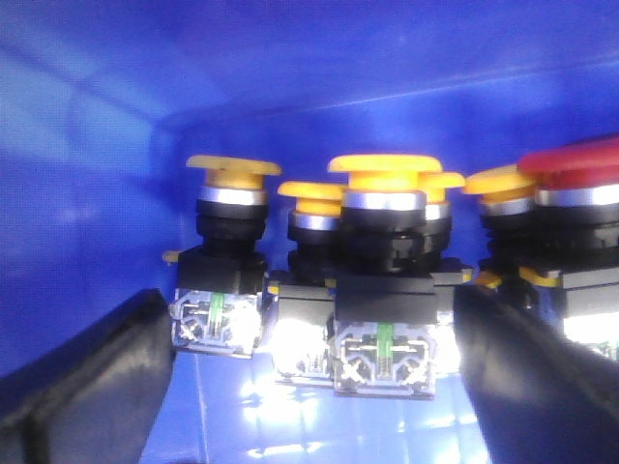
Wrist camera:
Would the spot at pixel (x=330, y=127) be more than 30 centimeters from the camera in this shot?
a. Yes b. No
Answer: b
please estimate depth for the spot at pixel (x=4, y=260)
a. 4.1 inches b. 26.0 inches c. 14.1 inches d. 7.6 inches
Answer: a
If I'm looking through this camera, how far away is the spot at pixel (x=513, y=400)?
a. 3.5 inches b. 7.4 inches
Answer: a
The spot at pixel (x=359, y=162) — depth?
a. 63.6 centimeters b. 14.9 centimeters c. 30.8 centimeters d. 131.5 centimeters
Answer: b
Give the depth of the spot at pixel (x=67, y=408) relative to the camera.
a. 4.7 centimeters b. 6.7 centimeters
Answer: b
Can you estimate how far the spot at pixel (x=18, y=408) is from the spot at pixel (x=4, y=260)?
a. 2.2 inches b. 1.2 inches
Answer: a
